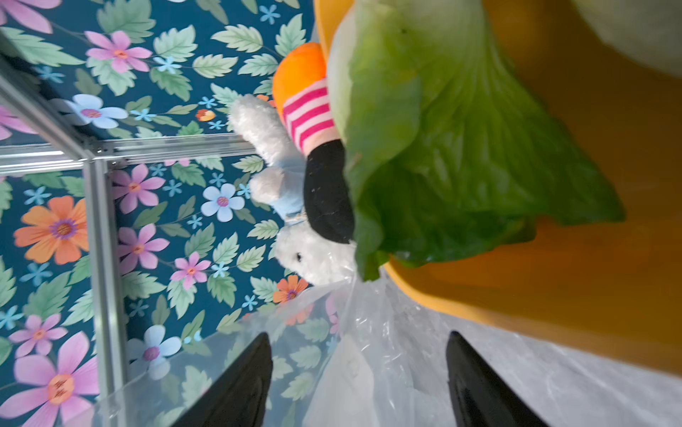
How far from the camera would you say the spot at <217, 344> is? 485mm
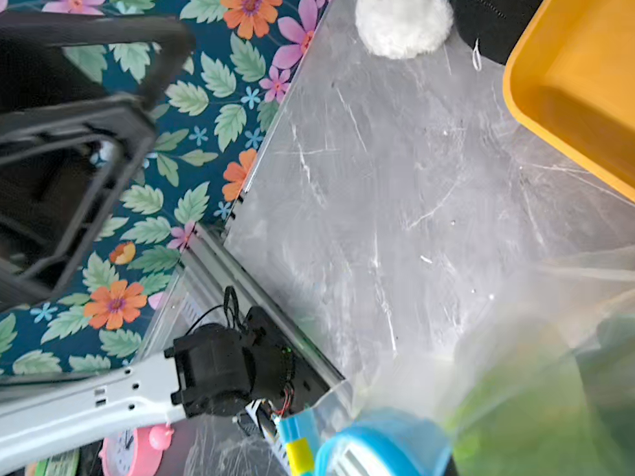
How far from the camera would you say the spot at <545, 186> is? 402mm
